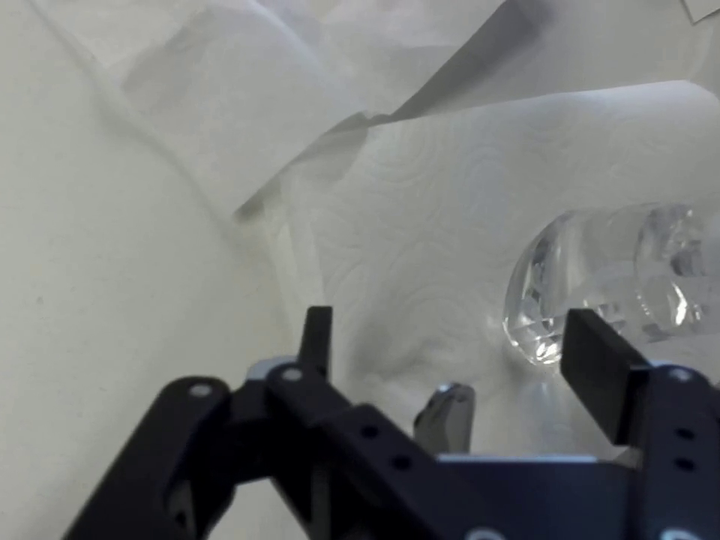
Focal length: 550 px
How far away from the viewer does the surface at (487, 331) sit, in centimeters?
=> Roughly 25.2 centimeters.
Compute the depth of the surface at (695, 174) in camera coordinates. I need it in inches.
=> The camera is 12.8 inches from the surface at (695, 174).
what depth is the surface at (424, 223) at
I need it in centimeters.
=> About 23.3 centimeters from the camera.
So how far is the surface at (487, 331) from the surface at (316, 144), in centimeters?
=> roughly 11.7 centimeters
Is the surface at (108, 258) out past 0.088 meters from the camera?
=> Yep.
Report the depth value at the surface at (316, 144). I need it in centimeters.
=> The surface at (316, 144) sits about 20.0 centimeters away.
